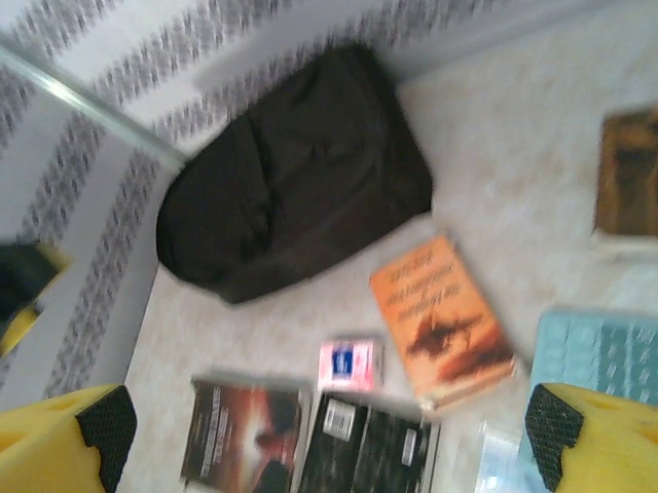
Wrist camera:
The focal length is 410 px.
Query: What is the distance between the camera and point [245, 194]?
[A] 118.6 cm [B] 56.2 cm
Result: [B]
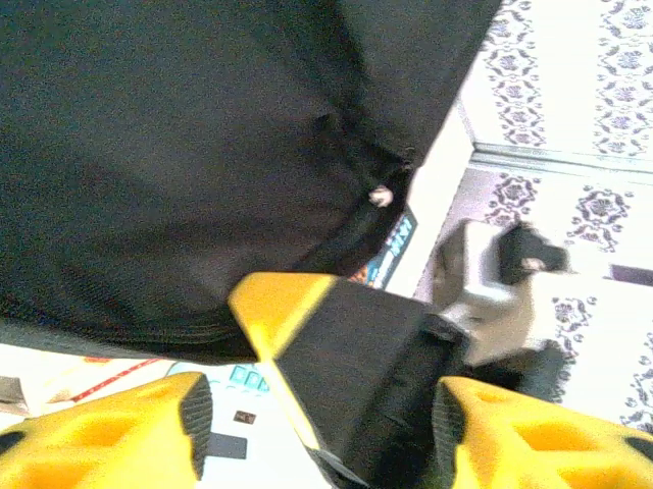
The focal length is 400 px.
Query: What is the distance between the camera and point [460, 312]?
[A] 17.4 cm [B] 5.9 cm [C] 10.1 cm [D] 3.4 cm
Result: [A]
